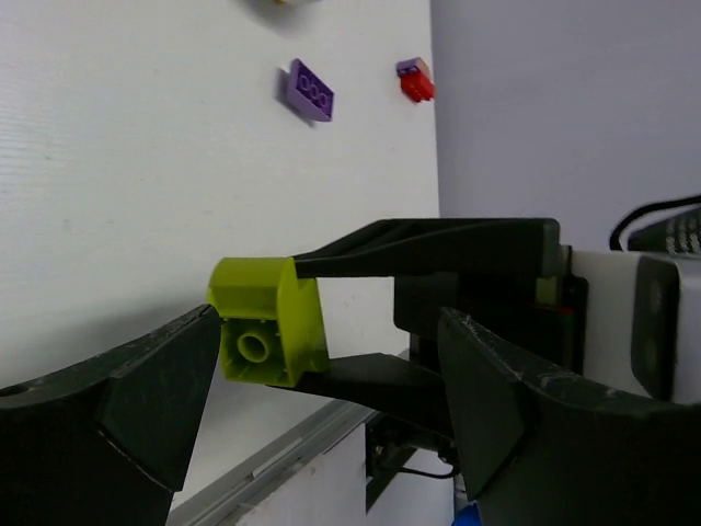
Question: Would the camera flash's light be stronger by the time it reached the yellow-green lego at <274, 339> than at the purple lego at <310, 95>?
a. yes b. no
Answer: a.

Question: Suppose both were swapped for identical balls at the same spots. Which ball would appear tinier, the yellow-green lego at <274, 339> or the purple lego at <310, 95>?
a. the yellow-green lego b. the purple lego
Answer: b.

